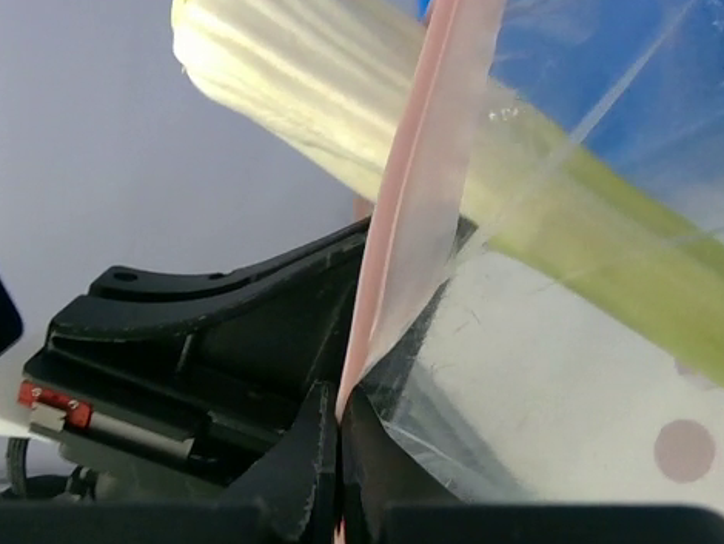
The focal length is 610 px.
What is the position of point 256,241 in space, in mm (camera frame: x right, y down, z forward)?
(-120, -34, 689)

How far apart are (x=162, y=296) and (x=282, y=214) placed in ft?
1.63

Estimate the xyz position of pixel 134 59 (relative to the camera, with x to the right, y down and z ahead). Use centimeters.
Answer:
(-20.2, -18.8, 54.2)

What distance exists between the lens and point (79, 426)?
16.4cm

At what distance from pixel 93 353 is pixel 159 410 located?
2.6 centimetres

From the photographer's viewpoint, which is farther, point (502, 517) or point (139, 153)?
point (139, 153)

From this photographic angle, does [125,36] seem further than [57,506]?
Yes

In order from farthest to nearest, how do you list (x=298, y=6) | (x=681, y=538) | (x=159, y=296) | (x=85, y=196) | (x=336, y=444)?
(x=85, y=196), (x=159, y=296), (x=298, y=6), (x=336, y=444), (x=681, y=538)

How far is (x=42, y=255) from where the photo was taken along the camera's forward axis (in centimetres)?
59.2

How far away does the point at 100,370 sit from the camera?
169 mm

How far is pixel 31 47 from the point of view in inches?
19.85

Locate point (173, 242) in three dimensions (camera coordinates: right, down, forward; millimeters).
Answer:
(-203, -31, 646)

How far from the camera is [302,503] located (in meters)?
0.07

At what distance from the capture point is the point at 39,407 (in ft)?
0.54

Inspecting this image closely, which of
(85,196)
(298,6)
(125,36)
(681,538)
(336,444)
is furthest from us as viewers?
(85,196)

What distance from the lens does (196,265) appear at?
0.67m

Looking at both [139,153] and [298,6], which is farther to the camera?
[139,153]

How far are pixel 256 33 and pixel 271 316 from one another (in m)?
0.08

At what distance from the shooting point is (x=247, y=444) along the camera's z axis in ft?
0.55

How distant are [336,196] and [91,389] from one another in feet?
1.81

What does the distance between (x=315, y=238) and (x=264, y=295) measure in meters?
0.54

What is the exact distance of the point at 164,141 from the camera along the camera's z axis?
589 millimetres

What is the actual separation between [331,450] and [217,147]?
21.93 inches
